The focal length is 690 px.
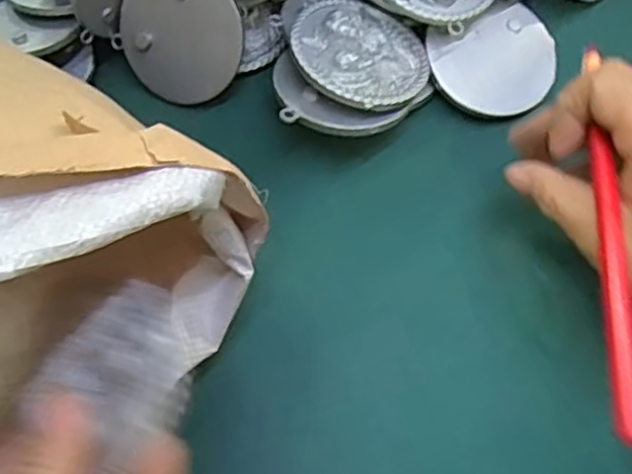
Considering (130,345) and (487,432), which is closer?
(130,345)

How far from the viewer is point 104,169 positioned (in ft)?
0.725

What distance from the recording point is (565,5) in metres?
0.418

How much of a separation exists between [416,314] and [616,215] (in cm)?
10.6

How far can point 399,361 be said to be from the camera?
1.102 feet

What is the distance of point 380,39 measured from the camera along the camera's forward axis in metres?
0.369

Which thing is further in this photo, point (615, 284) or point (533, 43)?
point (533, 43)

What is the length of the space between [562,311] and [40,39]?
12.22 inches

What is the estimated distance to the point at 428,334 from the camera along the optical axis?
0.340m

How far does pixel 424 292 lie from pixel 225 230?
0.113 m

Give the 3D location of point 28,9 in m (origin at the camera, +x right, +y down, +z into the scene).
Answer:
(-0.162, -0.128, 0.378)

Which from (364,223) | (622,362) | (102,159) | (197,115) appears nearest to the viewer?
(102,159)

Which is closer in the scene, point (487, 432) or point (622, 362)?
point (622, 362)

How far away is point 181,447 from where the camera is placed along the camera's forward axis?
0.230m

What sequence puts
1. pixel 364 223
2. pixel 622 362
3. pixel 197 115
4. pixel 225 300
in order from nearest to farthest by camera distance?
pixel 622 362, pixel 225 300, pixel 364 223, pixel 197 115

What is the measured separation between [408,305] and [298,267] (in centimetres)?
5.8

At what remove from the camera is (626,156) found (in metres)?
0.274

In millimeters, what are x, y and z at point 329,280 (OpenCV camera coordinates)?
(7, 22, 347)

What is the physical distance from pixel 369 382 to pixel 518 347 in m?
0.073

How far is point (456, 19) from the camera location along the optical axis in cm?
37.1

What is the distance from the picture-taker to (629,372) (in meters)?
0.249

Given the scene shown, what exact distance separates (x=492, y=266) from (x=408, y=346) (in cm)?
5.9

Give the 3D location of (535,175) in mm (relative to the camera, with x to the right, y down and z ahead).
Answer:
(97, -27, 311)
